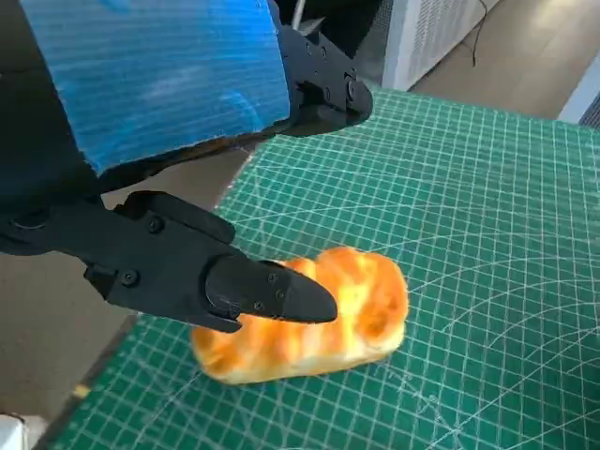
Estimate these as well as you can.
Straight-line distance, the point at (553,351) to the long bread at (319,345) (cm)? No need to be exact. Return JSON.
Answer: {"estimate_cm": 14}
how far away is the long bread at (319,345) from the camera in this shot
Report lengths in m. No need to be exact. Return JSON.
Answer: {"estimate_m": 0.17}
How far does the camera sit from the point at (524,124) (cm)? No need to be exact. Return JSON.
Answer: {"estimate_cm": 33}
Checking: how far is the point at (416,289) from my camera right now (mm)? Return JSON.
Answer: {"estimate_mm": 228}
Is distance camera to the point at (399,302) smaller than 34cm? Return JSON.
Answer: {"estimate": true}
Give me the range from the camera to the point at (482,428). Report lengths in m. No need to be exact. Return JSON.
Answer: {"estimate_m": 0.18}
